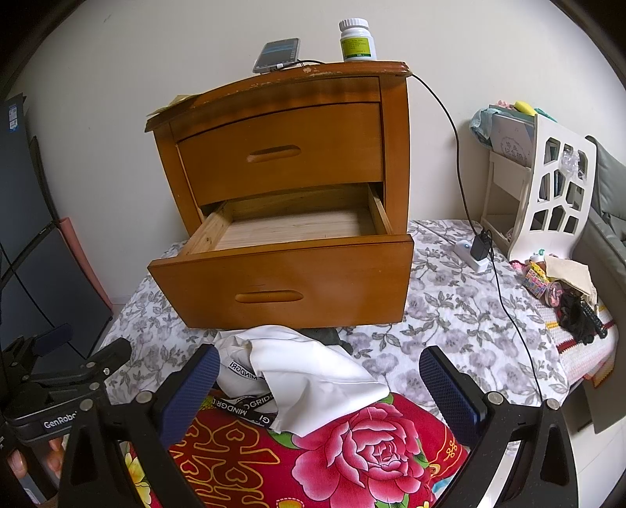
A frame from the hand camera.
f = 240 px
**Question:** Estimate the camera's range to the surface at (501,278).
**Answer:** It's about 52.8 cm away.

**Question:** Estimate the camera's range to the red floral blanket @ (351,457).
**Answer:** It's about 17.0 cm away.

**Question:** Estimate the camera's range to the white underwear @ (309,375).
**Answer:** It's about 23.3 cm away.

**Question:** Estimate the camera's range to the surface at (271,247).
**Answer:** It's about 28.4 cm away.

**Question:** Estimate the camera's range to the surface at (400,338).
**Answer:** It's about 46.0 cm away.

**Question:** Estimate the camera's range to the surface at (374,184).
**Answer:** It's about 47.8 cm away.

